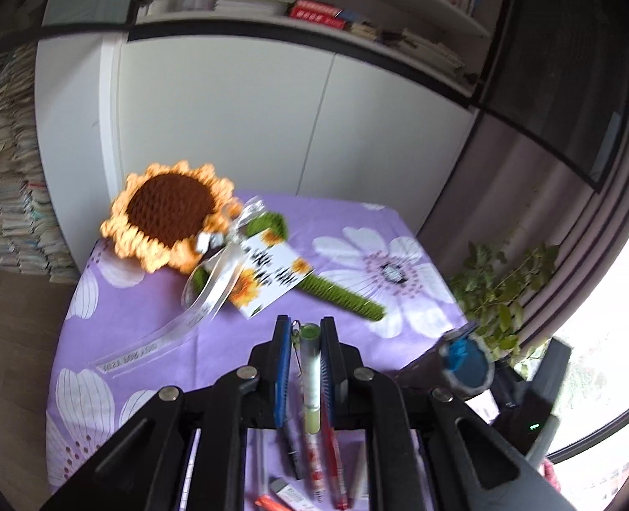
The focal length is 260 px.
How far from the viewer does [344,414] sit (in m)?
0.067

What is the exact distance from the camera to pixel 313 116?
584 mm

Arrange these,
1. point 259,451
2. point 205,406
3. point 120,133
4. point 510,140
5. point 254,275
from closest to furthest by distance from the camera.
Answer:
point 205,406, point 259,451, point 254,275, point 120,133, point 510,140

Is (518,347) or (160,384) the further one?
(518,347)

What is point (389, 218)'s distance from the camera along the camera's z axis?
1.775ft

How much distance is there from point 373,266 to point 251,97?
0.472 m

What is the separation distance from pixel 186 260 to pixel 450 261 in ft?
2.979

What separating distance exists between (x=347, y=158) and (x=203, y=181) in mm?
473

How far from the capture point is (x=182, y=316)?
0.228 meters

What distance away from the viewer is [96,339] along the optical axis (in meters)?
0.195

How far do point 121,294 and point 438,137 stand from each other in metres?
0.893

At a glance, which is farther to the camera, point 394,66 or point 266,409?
point 394,66

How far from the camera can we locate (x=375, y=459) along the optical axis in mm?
45

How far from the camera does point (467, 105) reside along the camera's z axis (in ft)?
2.114

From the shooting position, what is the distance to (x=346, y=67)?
502 millimetres

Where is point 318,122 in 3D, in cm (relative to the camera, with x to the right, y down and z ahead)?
(1.1, -34.3, 60.1)

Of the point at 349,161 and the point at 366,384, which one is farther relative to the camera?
the point at 349,161

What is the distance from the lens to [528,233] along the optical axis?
56.5 centimetres

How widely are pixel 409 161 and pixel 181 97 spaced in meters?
0.683

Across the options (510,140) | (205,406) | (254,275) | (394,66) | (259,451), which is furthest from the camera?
(510,140)

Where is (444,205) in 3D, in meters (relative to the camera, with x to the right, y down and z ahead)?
(0.514, -0.200, 0.910)

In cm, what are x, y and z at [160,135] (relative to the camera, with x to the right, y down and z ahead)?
(-38.1, -30.2, 50.1)

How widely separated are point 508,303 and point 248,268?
71.5cm
